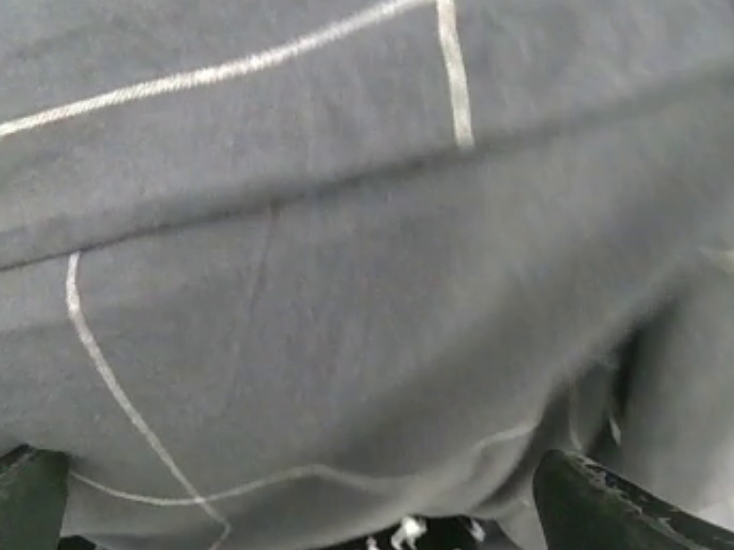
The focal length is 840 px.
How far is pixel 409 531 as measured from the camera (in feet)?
1.361

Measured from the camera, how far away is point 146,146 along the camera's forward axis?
0.124 metres

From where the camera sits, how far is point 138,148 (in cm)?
12.4

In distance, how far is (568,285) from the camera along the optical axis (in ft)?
0.382

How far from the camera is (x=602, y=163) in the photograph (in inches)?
4.24

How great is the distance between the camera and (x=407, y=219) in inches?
4.29

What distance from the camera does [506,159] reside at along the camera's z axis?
106mm

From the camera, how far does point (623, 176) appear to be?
4.29 inches

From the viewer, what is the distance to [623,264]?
0.116 m
